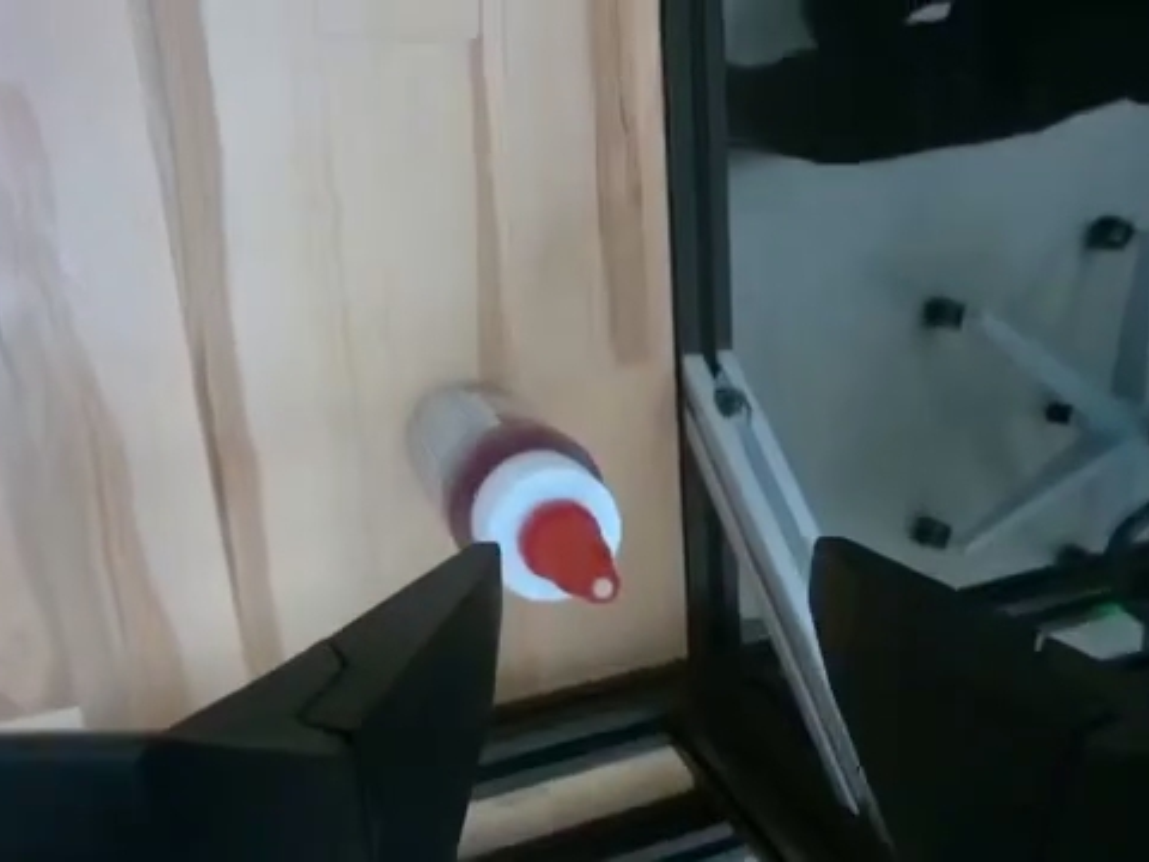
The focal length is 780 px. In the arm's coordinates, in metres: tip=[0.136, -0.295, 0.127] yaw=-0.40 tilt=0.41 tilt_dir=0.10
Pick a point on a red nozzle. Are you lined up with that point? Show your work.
Red nozzle: at (568, 554)
Going straight down, the gripper lands at: (570, 506)
Error right in the picture ≈ -0.002 m
Error up in the picture ≈ -0.007 m
Picture right, in the arm's axes = (cos(yaw), sin(yaw)) = (cos(-0.40), sin(-0.40)) = (0.921, -0.389)
Picture up, in the arm's axes = (-sin(yaw), cos(yaw)) = (0.389, 0.921)
Move = error right × picture right + error up × picture up = -0.002 × (0.921, -0.389) + (-0.007) × (0.389, 0.921) = (-0.005, -0.006) m
Target = tip + move = (0.136, -0.295) + (-0.005, -0.006) = (0.131, -0.301) m
Distance to move = √((-0.005)² + (-0.006)²) = 0.008 m
Lined up (within 0.02 m)? 0.008 < 0.02, so yes
